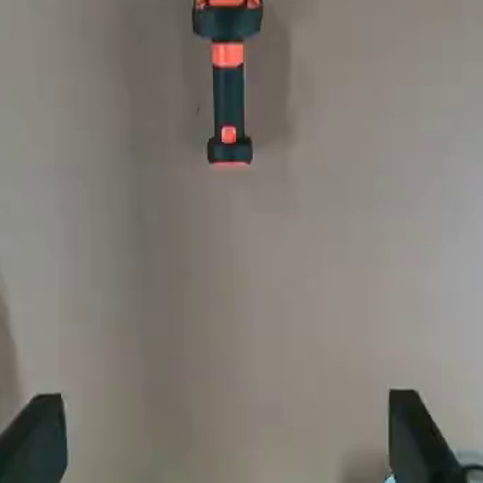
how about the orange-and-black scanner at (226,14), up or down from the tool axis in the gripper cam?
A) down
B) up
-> B)
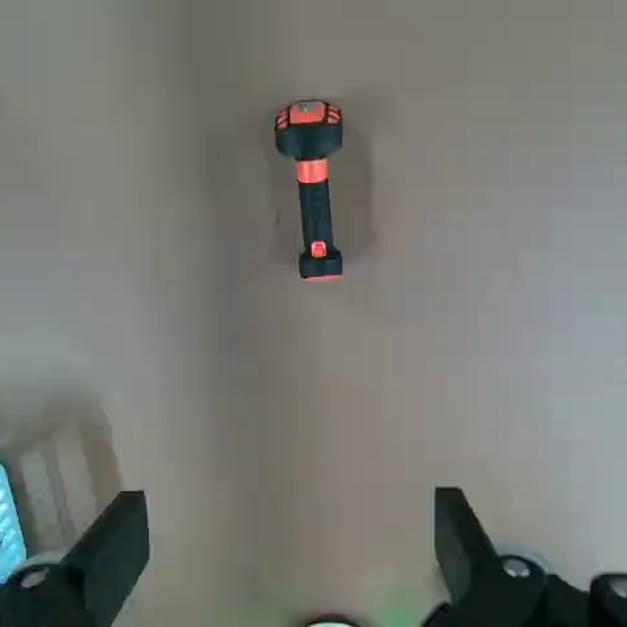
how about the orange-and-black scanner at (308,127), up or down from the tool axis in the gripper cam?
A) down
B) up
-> B)
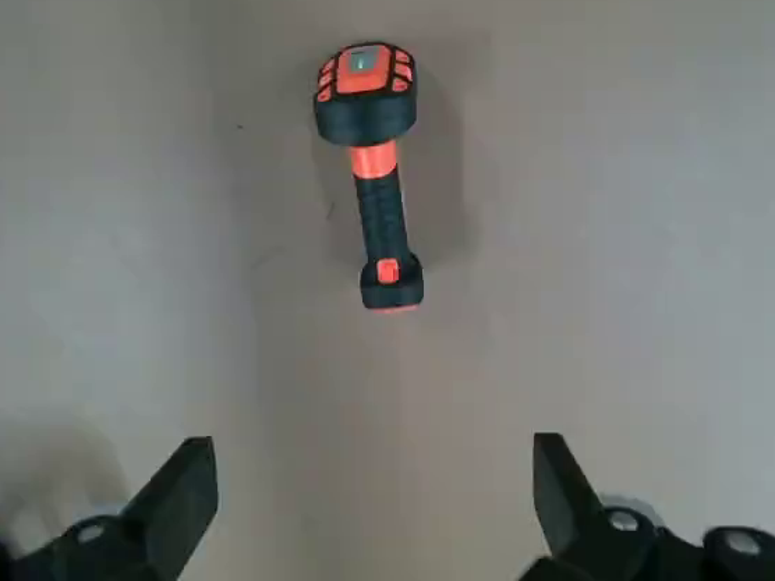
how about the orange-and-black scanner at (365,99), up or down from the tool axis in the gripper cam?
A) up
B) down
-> A)
